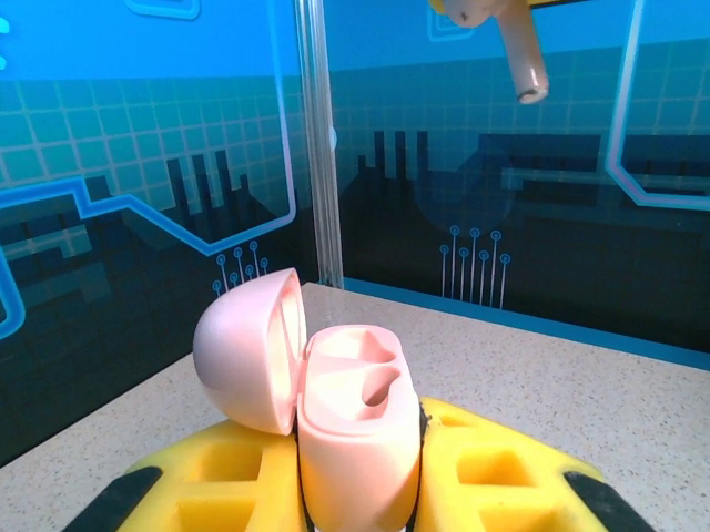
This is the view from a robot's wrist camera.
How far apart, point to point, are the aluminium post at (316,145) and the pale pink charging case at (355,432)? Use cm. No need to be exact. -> Roughly 82 centimetres.
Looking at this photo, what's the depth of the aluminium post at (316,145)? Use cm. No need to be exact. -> Roughly 84 centimetres.
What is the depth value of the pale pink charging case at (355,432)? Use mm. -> Roughly 64 millimetres.
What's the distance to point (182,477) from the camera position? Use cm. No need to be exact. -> Roughly 6 centimetres.
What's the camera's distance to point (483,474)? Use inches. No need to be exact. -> Roughly 3 inches.
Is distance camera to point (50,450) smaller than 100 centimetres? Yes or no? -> Yes.
